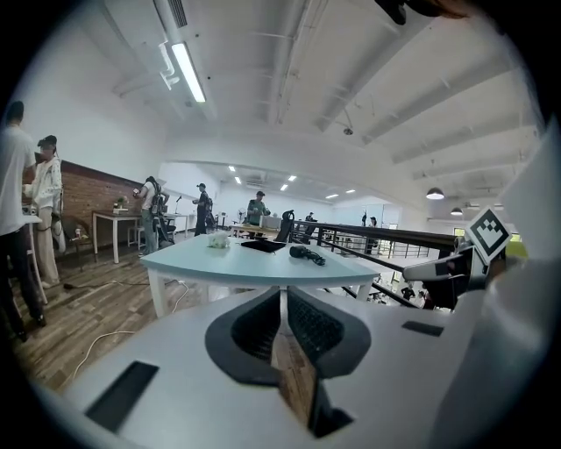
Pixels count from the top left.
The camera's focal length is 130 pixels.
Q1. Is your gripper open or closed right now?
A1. Your gripper looks closed, with its two fingers meeting at the tips.

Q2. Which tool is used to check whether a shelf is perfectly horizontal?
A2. A spirit level

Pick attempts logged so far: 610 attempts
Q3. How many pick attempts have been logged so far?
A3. 610 pick attempts have been logged so far.

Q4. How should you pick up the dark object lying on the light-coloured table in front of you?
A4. Approach it slowly from above and close gently around its middle so it doesn't slide off the table.

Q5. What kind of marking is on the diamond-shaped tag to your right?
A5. A black and white square-grid pattern

Q6. From the camera, how far is the spot at (262, 245)? Tell me briefly.
A6. 966 millimeters or so.

